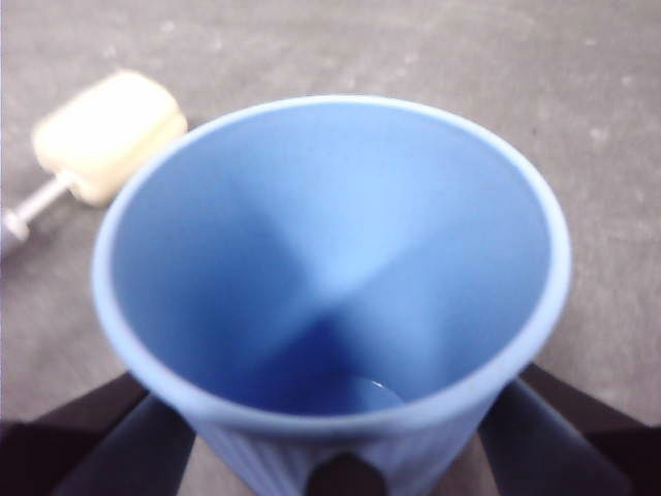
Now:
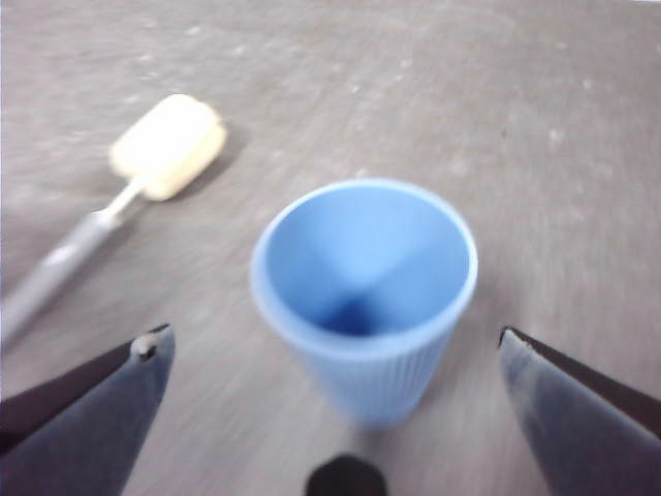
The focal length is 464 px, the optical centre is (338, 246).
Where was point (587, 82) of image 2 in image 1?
[627, 78]
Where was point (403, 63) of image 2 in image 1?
[407, 58]
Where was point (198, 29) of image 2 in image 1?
[174, 26]
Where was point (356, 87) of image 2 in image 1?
[353, 81]
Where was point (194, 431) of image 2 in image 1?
out of view
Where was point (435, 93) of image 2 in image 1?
[446, 88]
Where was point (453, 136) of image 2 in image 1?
hidden
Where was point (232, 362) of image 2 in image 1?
hidden
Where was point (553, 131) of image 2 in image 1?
[594, 130]
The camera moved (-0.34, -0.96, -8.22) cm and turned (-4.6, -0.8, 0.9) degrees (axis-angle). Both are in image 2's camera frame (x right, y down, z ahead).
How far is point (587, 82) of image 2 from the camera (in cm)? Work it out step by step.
Same point in image 1: (627, 78)
Lens distortion: small
Corrected for the turn = (627, 78) rotated by (4.6, 0.8, -0.9) degrees = (643, 28)
Disparity in x = 643 − 587 = 56 px
Pixels from centre = 643 − 338 = 305 px
Depth = (focal length × move right − pixels from centre × move ahead) / disparity = (464 × (-0.34) − 305 × (-8.22)) / 56 = (-157.76 − (-2507.1)) / 56 = 2349.34 / 56 = 42.0 cm
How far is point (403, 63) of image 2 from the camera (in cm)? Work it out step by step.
Same point in image 1: (407, 58)
Lens distortion: small
Corrected for the turn = (407, 58) rotated by (4.6, 0.8, -0.9) degrees = (413, 11)
Disparity in y = 11 − 63 = -52 px
Pixels from centre = 11 − 246 = -235 px
Depth = (focal length × move down − pixels from centre × move ahead) / disparity = (464 × (-0.96) − (-235) × (-8.22)) / (-52) = (-445.44 − 1931.7) / (-52) = -2377.14 / (-52) = 45.7 cm
